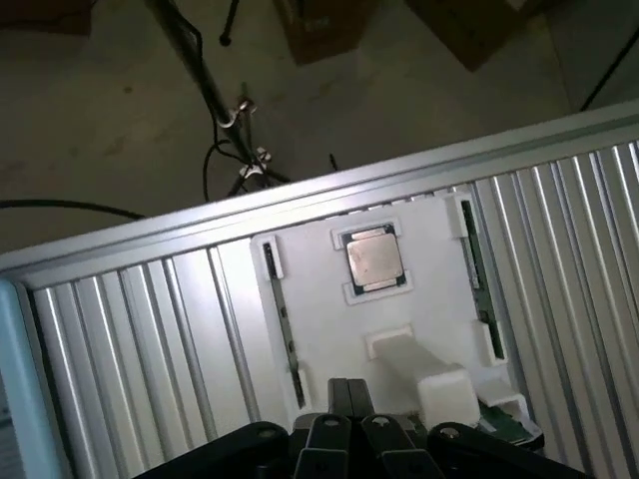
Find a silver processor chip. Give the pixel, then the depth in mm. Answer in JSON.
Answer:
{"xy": [371, 261], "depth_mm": 328}

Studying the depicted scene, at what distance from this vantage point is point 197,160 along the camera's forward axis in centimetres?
119.0

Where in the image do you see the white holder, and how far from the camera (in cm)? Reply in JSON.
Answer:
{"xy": [329, 299], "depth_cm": 33.8}

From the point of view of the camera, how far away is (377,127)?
48.07 inches

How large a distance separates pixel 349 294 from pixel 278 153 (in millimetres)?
938

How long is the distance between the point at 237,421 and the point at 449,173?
29.0 centimetres

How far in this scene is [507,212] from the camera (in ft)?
1.18

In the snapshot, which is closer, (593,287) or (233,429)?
(233,429)

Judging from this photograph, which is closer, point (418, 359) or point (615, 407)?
point (418, 359)

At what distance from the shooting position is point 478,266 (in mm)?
327

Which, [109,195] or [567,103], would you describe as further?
[567,103]

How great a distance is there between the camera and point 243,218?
347mm

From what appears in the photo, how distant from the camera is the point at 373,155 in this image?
1.21m

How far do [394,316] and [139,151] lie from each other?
1.10 meters

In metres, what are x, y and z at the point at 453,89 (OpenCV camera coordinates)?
(0.431, -0.495, 1.247)

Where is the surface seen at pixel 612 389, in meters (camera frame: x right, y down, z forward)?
(0.271, 0.134, 0.358)

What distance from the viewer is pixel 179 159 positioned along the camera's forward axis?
118.9 cm

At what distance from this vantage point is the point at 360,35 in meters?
1.18

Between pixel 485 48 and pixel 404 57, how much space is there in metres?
0.24
